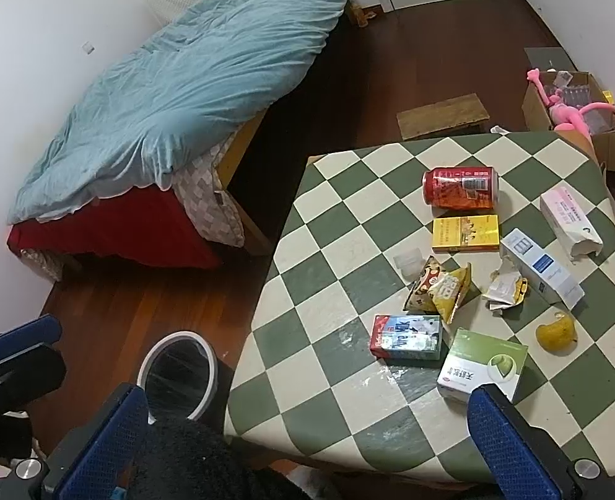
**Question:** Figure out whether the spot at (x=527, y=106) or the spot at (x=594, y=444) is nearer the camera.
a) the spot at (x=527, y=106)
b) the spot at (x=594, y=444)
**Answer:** b

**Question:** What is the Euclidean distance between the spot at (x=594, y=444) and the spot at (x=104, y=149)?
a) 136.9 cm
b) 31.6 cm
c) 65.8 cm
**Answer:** a

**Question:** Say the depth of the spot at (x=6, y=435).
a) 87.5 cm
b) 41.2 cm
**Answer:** a

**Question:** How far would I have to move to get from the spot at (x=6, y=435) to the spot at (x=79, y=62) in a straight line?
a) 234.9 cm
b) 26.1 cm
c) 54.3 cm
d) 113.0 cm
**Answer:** a

